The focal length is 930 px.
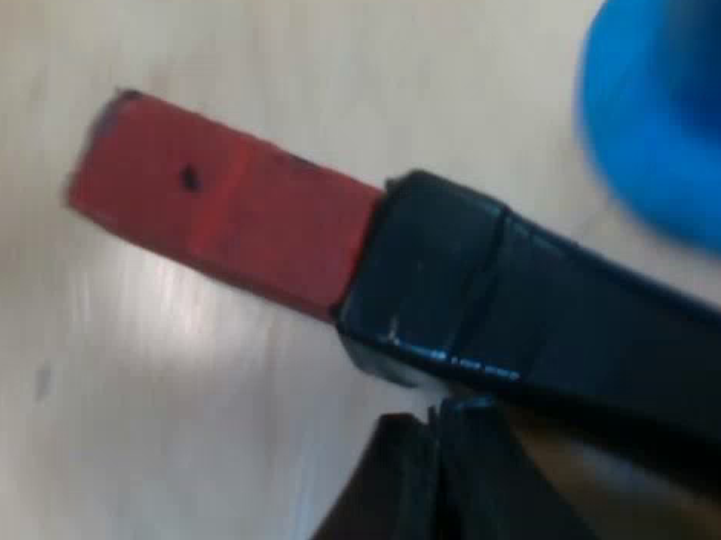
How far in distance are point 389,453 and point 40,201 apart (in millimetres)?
100

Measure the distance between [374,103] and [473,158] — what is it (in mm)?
20

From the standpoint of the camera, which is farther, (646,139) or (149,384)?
(149,384)

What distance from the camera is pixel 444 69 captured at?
156 mm

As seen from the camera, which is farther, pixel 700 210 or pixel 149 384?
pixel 149 384

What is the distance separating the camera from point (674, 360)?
11.0 cm

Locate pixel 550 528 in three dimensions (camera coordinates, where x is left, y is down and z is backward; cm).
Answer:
(-1.7, 2.3, -8.3)

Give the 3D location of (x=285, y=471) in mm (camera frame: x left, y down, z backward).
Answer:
(12, 32, -150)

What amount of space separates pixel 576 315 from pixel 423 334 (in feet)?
0.062

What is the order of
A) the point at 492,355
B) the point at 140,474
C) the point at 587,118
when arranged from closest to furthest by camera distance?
the point at 492,355
the point at 587,118
the point at 140,474

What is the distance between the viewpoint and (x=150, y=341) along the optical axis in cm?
16.2

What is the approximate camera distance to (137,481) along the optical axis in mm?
157

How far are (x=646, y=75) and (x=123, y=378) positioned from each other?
98 mm

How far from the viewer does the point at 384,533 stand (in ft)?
0.276

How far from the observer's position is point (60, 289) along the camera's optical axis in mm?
169

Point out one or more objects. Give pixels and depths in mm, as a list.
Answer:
- worktop [150, 462]: 157 mm
- handle [613, 355]: 112 mm

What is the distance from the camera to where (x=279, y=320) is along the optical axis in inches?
6.14

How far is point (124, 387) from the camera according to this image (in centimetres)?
16.1
